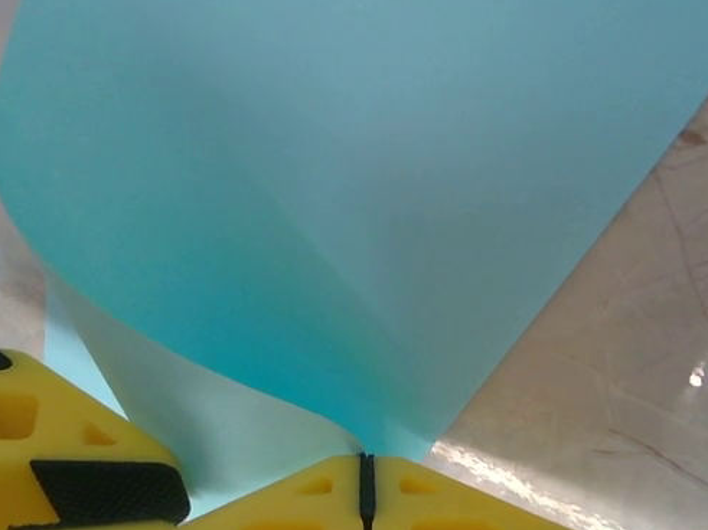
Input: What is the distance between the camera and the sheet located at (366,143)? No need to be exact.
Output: about 8 cm
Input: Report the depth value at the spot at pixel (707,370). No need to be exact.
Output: about 7 cm
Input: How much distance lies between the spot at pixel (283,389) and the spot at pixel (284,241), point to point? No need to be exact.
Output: about 3 cm
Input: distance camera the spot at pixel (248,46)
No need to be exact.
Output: about 8 cm
